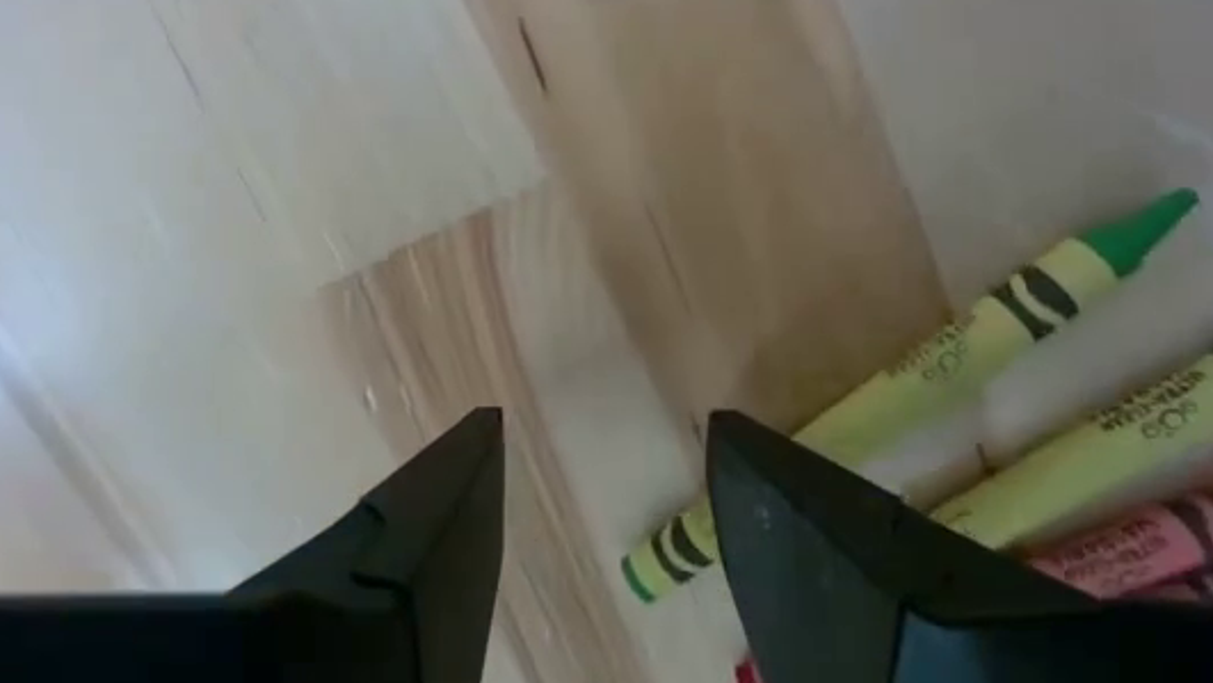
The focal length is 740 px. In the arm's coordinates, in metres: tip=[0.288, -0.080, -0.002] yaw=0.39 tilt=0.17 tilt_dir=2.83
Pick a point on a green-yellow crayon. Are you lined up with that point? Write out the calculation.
Green-yellow crayon: pixel (1177, 416)
Spot straight below the gripper: (611, 427)
Gap right in the image: about 0.078 m
Gap up in the image: about 0.007 m
Image right, in the arm's axes = (cos(yaw), sin(yaw)) = (cos(0.39), sin(0.39)) = (0.925, 0.380)
Image up, in the arm's axes = (-sin(yaw), cos(yaw)) = (-0.380, 0.925)
Move = gap right * image right + gap up * image up = 0.078 * (0.925, 0.380) + 0.007 * (-0.380, 0.925) = (0.069, 0.036) m
New position = tip + move = (0.288, -0.080) + (0.069, 0.036) = (0.357, -0.044) m
Length of the move = sqrt(0.069^2 + 0.036^2) = 0.078 m
Lined up (within 0.02 m)? 0.078 >= 0.02, so no
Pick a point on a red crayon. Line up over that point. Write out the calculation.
Red crayon: pixel (1177, 535)
Spot straight below the gripper: (611, 427)
Gap right in the image: about 0.080 m
Gap up in the image: about -0.010 m
Image right, in the arm's axes = (cos(yaw), sin(yaw)) = (cos(0.39), sin(0.39)) = (0.925, 0.380)
Image up, in the arm's axes = (-sin(yaw), cos(yaw)) = (-0.380, 0.925)
Move = gap right * image right + gap up * image up = 0.080 * (0.925, 0.380) + (-0.010) * (-0.380, 0.925) = (0.078, 0.021) m
New position = tip + move = (0.288, -0.080) + (0.078, 0.021) = (0.366, -0.059) m
Length of the move = sqrt(0.078^2 + 0.021^2) = 0.081 m
Lined up before moving (within 0.02 m)? 0.081 >= 0.02, so no
